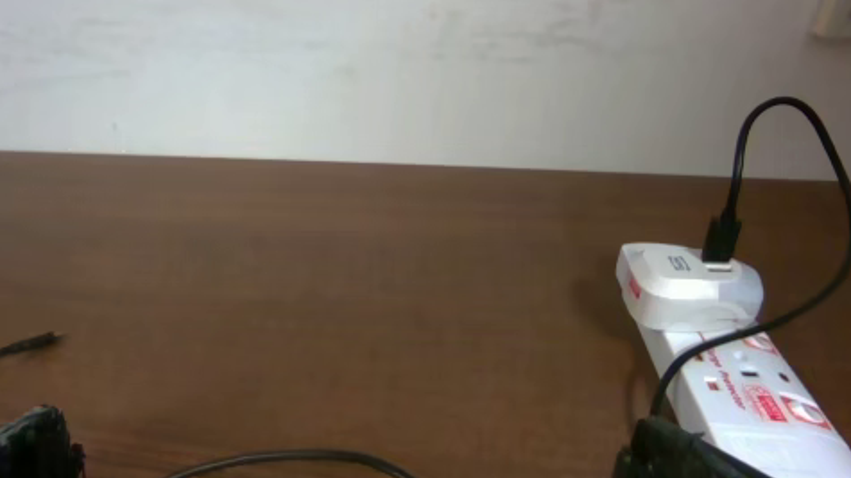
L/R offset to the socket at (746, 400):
right by 20 centimetres
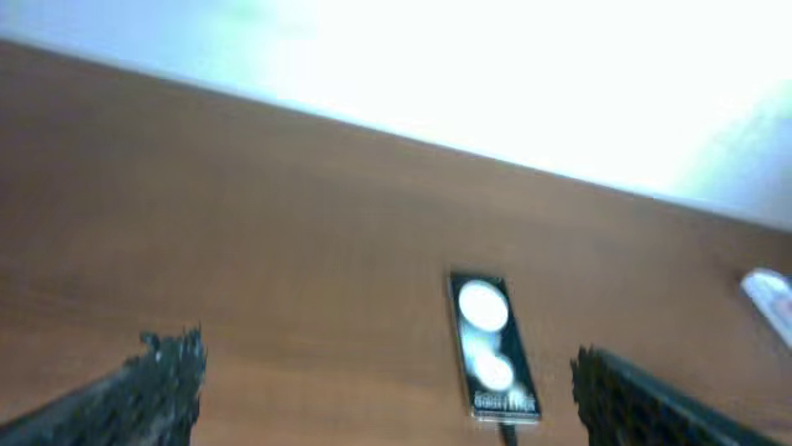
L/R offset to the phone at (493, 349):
right by 10 centimetres
